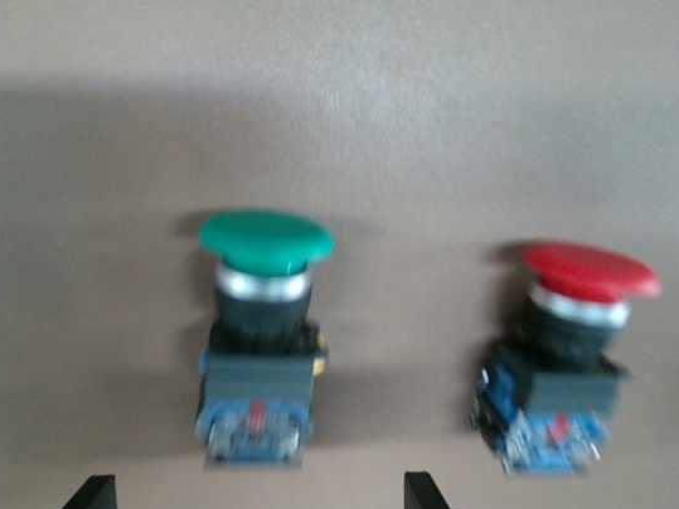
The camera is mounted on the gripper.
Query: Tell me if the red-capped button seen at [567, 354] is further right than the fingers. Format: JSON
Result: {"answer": true}
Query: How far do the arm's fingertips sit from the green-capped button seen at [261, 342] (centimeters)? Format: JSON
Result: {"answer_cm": 5.3}
